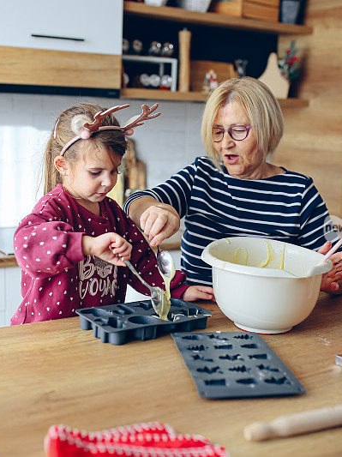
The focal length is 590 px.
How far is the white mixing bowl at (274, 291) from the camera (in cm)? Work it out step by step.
Endpoints: (202, 260), (330, 260)
True size ≈ 27.2 cm
Size in the image = 330 - 202 = 128 px
Distance from the camera = focal length × true size / size in the image = 590 × 27.2 / 128 = 125.4 cm
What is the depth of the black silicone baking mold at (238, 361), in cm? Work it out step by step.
Endpoints: (172, 334), (304, 391)
True size ≈ 26.5 cm
Size in the image = √((304 - 172)² + (391 - 334)²) = 144 px
Distance from the camera = focal length × true size / size in the image = 590 × 26.5 / 144 = 108.6 cm
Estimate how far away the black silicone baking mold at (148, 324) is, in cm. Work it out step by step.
Endpoints: (82, 329), (209, 311)
True size ≈ 28.0 cm
Size in the image = √((209 - 82)² + (329 - 311)²) = 128 px
Distance from the camera = focal length × true size / size in the image = 590 × 28.0 / 128 = 129.1 cm
